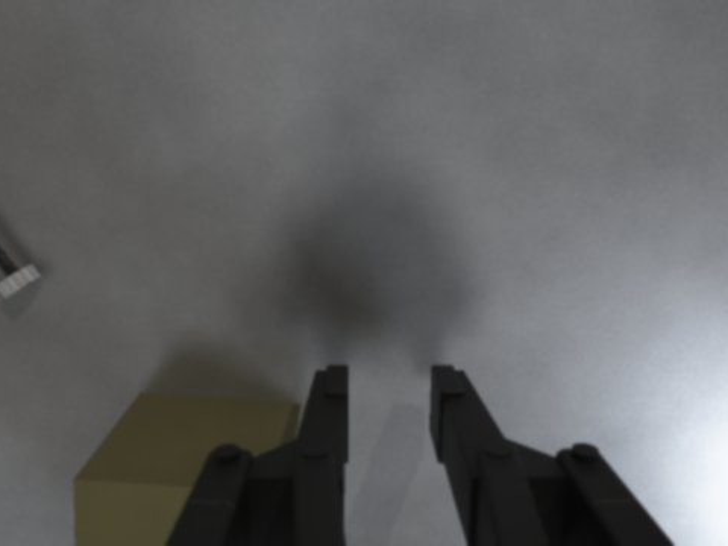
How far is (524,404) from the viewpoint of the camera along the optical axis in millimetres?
177

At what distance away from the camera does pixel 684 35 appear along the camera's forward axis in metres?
0.155

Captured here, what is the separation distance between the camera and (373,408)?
0.176 metres

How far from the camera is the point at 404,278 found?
16.8cm

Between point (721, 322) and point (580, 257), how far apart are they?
0.140 ft

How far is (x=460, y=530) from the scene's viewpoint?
0.608 feet

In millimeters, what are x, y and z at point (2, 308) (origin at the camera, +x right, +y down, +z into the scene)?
(-94, 9, 167)

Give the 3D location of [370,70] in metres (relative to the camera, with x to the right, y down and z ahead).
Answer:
(0.002, -0.049, 0.156)

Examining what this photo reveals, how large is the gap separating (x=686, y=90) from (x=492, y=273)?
0.064 metres

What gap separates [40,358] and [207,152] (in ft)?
0.234

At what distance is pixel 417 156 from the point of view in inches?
6.32

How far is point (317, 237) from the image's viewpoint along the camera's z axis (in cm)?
16.5

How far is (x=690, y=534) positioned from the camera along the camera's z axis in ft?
0.614

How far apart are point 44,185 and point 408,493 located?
0.414 feet
